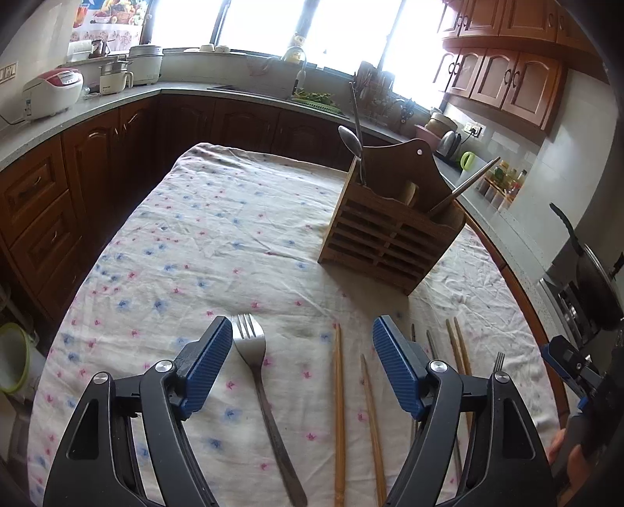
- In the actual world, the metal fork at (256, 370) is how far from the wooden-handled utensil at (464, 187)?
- ~32.1 centimeters
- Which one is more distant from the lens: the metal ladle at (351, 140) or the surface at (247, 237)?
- the surface at (247, 237)
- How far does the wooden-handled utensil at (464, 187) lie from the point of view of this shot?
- ~25.4 centimeters
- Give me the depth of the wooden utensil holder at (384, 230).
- ~26.4 centimeters
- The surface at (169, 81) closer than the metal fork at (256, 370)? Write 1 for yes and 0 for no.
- 0
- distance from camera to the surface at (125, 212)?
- ~106.6 centimeters
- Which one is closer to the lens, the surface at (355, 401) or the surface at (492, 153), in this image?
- the surface at (355, 401)
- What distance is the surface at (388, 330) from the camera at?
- ~10.0 centimeters
